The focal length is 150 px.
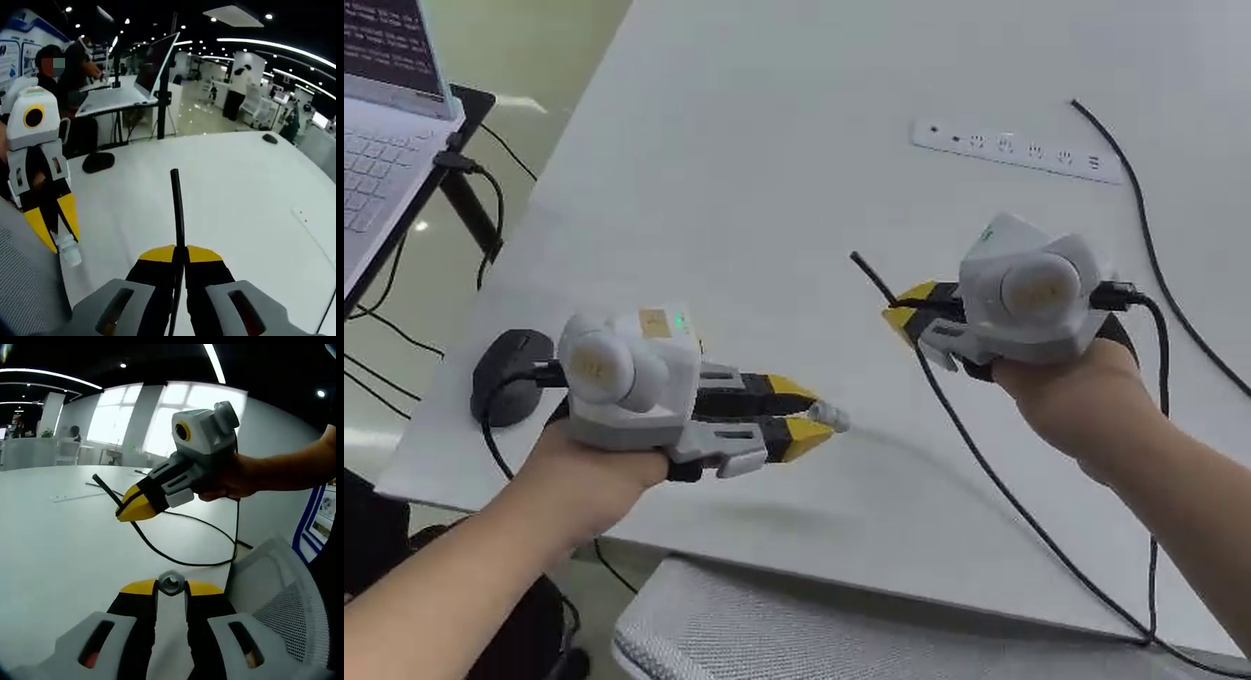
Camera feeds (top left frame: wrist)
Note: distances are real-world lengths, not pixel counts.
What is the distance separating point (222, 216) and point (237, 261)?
0.363ft

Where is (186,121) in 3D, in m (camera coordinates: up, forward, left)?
(0.922, 2.815, -0.360)

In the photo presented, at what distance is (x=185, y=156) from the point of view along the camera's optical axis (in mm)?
470

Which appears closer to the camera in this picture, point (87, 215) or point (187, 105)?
point (87, 215)

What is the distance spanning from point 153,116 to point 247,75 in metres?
2.22

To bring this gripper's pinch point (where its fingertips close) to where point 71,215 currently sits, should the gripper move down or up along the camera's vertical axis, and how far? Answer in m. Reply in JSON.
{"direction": "up", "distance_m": 0.021}

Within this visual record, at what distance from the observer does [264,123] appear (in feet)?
7.63

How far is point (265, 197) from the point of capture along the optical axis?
13.80 inches

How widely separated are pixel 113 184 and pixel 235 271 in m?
0.33

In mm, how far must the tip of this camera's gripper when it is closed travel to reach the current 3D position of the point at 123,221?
188

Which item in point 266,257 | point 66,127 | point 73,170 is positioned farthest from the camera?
point 66,127

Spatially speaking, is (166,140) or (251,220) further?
(166,140)

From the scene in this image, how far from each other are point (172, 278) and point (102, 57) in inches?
174.56

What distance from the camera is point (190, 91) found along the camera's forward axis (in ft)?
14.93

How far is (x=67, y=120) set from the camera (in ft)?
3.06

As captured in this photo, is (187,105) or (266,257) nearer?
(266,257)

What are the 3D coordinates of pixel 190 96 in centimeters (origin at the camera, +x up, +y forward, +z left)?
(233.1, 436.9, -68.8)

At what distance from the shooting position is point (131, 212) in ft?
0.97

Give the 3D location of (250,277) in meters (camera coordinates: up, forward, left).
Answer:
(-0.203, 0.186, -0.152)

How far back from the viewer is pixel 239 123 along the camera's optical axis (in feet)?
9.89

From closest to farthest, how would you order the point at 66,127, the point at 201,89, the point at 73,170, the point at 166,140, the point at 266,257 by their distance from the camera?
the point at 266,257, the point at 73,170, the point at 166,140, the point at 66,127, the point at 201,89

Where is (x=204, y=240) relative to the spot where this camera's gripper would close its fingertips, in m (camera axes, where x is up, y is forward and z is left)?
(-0.074, 0.131, -0.060)

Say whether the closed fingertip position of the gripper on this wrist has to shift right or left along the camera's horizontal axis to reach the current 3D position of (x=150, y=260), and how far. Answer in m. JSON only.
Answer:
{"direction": "left", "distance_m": 0.021}

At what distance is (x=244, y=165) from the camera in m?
0.46

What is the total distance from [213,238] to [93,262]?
231 millimetres

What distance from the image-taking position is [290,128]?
1.64 m

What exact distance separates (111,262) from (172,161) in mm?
320
